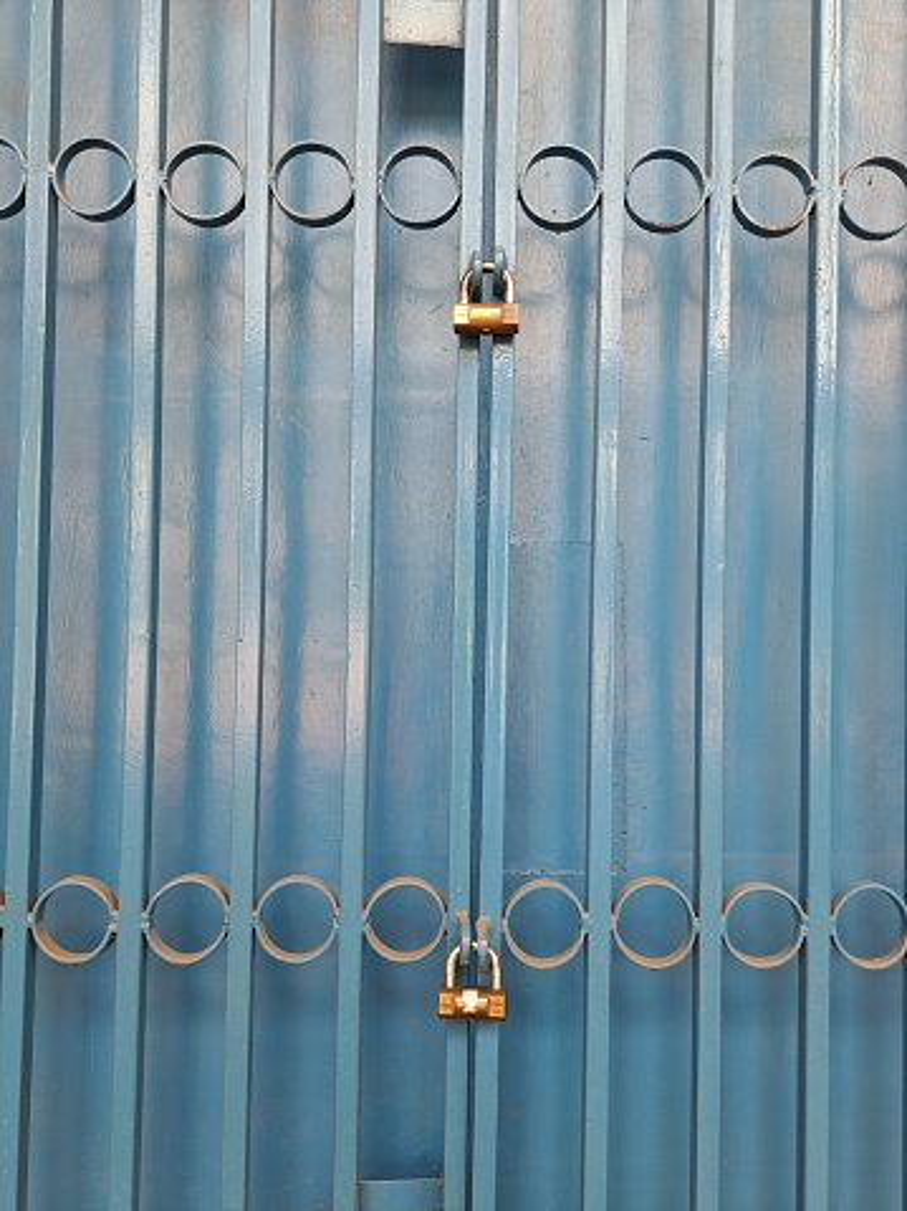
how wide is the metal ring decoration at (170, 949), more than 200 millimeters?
No
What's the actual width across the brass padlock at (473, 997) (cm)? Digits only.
6.4
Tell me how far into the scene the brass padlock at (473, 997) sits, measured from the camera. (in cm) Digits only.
154.5
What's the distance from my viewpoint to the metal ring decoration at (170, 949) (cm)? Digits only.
162.2
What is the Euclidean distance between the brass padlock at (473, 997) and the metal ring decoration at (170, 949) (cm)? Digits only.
31.6
